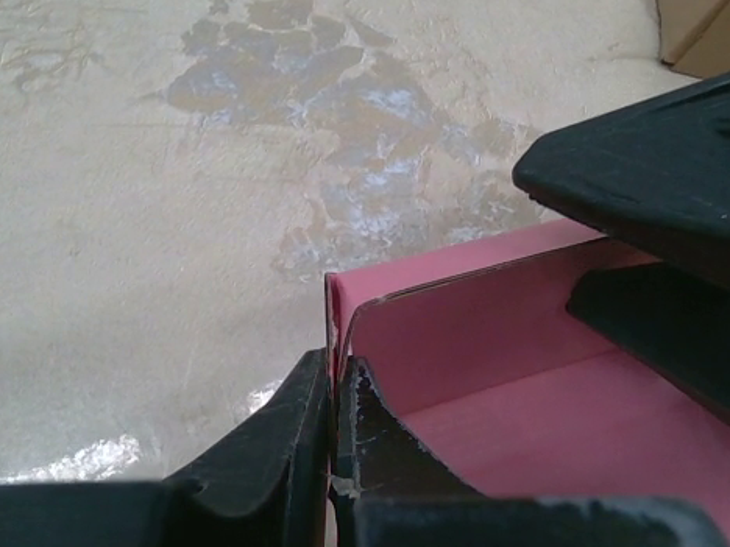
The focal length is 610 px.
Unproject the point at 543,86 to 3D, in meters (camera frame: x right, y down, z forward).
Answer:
(0.077, -0.081, 0.262)

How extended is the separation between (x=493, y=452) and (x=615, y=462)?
42mm

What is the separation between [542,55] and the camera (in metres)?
0.268

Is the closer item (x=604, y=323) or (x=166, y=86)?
(x=604, y=323)

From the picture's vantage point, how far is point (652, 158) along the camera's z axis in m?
0.108

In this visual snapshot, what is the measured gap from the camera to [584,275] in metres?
0.160

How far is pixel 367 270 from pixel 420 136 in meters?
0.121

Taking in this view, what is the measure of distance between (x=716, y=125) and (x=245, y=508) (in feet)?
0.323

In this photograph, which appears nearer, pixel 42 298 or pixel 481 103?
pixel 42 298

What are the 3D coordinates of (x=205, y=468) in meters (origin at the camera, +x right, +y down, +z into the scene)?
(-0.022, 0.027, 0.083)

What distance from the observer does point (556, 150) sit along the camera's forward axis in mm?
119

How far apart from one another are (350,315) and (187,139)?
135 mm

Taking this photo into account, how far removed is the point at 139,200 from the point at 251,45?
8.2cm

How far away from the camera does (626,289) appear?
0.525 ft

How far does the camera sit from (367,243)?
8.85 inches

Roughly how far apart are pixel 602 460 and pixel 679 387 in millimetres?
60

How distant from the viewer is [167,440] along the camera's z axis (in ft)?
0.631

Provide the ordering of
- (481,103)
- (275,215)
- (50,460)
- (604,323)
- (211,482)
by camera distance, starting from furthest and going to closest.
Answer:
(481,103)
(275,215)
(50,460)
(604,323)
(211,482)

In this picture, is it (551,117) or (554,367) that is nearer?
(554,367)

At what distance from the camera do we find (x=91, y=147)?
8.91 inches

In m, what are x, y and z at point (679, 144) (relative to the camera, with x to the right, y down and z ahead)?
(0.056, -0.023, 0.106)

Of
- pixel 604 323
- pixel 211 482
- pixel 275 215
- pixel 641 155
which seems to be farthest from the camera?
pixel 275 215

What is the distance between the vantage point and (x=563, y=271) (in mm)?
155
